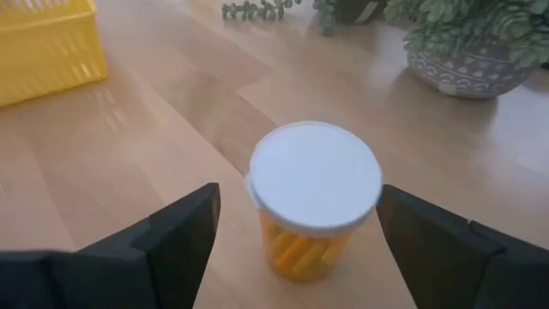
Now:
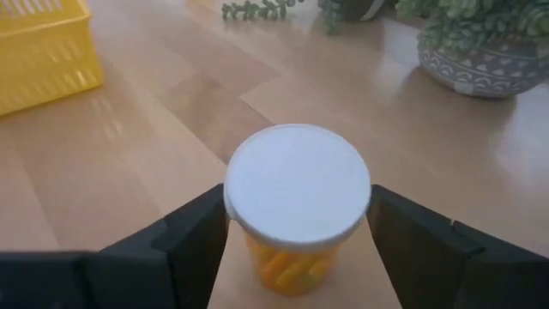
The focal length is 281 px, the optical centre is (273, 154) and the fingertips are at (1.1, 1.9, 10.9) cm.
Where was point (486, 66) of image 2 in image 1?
[467, 68]
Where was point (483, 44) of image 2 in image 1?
[462, 47]
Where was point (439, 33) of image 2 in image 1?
[423, 36]
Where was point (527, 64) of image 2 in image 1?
[504, 67]
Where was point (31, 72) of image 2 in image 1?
[38, 64]
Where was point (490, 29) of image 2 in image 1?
[467, 33]
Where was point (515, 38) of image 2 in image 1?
[492, 42]
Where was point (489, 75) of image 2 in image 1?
[469, 77]
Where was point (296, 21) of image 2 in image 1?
[293, 21]
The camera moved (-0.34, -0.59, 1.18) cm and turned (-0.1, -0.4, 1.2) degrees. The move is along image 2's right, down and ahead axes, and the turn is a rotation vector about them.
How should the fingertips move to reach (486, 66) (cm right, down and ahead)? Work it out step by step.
In image 1: (467, 68)
Lens distortion: small
Corrected for the turn = (467, 68) rotated by (0.1, 0.4, -1.2) degrees = (468, 63)
Shift in x = 468 - 486 = -18 px
Pixels from centre = 468 - 273 = 195 px
Depth = (focal length * move right - pixels from centre * move ahead) / shift = (281 * (-0.34) - 195 * 1.18) / (-18) = (-95.54 - 230.1) / (-18) = -325.64 / (-18) = 18.1 cm
Right of the camera: about 13.9 cm
Down from the camera: about -5.7 cm
Offset = (right, down, depth) - fingertips = (13.9, -5.7, 18.1) - (1.1, 1.9, 10.9) = (12.8, -7.6, 7.2) cm
Would the fingertips close on that exact spot? no
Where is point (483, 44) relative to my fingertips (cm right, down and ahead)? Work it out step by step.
In image 1: (462, 47)
Lens distortion: small
Corrected for the turn = (462, 47) rotated by (0.1, 0.4, -1.2) degrees = (463, 42)
Shift in x = 463 - 483 = -20 px
Pixels from centre = 463 - 273 = 190 px
Depth = (focal length * move right - pixels from centre * move ahead) / shift = (281 * (-0.34) - 190 * 1.18) / (-20) = (-95.54 - 224.2) / (-20) = -319.74 / (-20) = 16.0 cm
Right of the camera = (x - centre x) * depth / focal length = (483 - 273) * 16.0 / 281 = 12.0 cm
Down from the camera = (y - centre y) * depth / focal length = (44 - 154) * 16.0 / 281 = -6.3 cm
Offset = (right, down, depth) - fingertips = (12.0, -6.3, 16.0) - (1.1, 1.9, 10.9) = (10.9, -8.2, 5.1) cm
Would the fingertips close on that exact spot? no
